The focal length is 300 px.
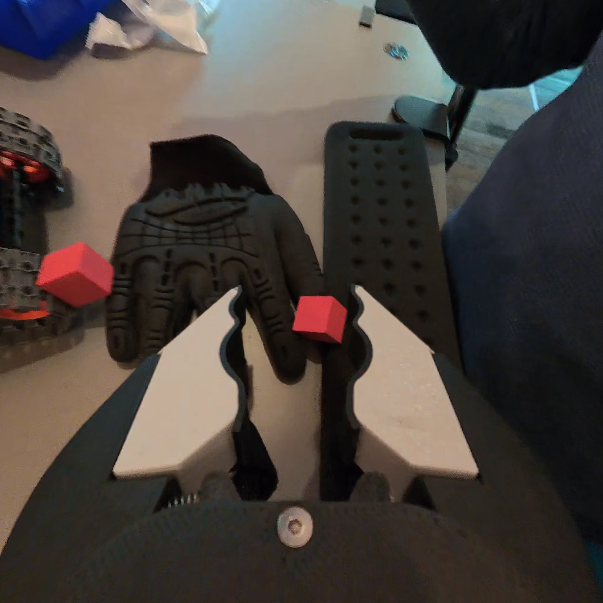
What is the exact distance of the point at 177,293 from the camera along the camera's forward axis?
0.651ft

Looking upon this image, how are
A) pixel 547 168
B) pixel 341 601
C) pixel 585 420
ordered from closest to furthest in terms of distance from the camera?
pixel 341 601 → pixel 585 420 → pixel 547 168

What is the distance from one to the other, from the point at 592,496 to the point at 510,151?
0.223 metres

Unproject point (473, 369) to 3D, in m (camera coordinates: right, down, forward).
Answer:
(0.120, 0.048, 0.208)

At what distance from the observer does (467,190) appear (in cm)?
194.7

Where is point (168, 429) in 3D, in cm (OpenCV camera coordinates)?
(-3.1, 3.0, 6.7)

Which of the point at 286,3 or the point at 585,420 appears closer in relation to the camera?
the point at 585,420

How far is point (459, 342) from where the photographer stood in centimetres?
22.6

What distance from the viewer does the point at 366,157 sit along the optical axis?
11.46 inches

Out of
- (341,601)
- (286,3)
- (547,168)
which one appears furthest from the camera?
(286,3)

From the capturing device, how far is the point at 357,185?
0.276 metres

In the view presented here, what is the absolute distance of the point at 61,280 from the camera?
0.168 m

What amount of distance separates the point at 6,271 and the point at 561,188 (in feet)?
0.990

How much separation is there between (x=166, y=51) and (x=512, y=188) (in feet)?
1.223

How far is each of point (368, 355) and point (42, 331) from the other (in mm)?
221

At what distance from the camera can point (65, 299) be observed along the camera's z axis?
0.589 ft

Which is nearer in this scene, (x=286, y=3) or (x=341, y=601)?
(x=341, y=601)

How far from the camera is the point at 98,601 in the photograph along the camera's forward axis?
0.039 meters

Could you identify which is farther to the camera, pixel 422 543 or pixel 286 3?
pixel 286 3

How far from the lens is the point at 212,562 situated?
42 millimetres

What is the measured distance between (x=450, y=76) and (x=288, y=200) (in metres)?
0.186

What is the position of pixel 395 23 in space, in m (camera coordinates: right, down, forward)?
(0.131, -0.386, 0.446)
